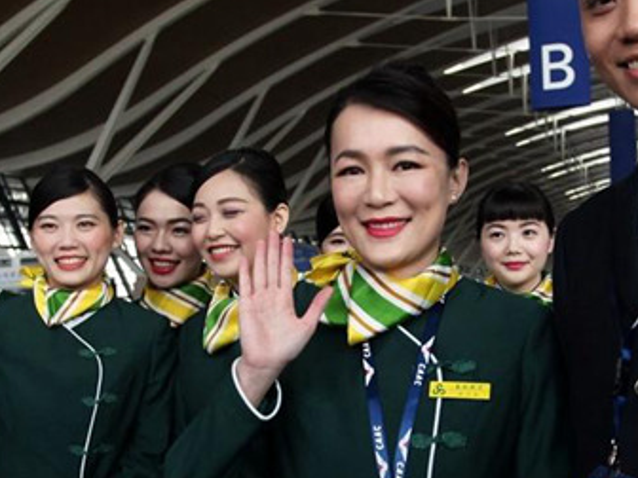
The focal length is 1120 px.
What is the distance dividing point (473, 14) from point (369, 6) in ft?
11.9

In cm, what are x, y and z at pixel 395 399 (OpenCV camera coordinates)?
(15, 31, 213)

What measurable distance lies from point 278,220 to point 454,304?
140cm

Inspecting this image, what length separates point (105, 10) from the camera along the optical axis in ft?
74.3

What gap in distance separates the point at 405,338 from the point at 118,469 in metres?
1.54

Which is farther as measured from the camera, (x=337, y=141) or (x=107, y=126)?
(x=107, y=126)

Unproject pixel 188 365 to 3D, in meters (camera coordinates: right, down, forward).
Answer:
(-0.40, 0.39, 3.42)

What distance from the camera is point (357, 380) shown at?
85.0 inches

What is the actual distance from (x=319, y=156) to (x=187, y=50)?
13.5 metres

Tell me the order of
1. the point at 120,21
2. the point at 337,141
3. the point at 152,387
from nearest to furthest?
the point at 337,141
the point at 152,387
the point at 120,21

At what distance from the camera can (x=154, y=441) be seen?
3.41m

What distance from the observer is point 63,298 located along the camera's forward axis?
344cm

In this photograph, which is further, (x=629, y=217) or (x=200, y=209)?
(x=200, y=209)

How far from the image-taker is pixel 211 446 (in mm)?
2071

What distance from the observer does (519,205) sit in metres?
5.35

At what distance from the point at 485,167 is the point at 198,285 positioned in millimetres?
50677

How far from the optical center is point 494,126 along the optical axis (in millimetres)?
45704

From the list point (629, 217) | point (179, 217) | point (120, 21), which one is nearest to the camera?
point (629, 217)

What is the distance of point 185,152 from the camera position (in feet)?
110

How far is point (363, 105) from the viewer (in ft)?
7.07

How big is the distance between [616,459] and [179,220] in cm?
269

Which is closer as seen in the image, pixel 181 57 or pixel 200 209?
pixel 200 209

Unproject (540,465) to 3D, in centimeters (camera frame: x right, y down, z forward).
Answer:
(41, 42, 201)
